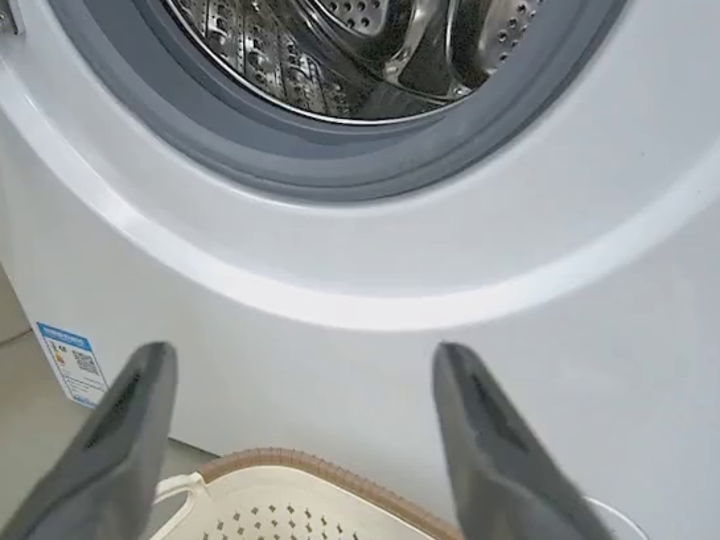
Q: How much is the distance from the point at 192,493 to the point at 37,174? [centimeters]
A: 25.5 centimeters.
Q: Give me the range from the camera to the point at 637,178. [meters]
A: 0.311 meters.
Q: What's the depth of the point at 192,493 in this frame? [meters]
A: 0.412 meters.
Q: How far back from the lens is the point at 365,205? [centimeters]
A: 38.4 centimeters.
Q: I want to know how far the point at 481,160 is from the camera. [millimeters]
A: 341 millimeters.
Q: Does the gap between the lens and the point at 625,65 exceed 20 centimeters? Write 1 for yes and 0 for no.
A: 1
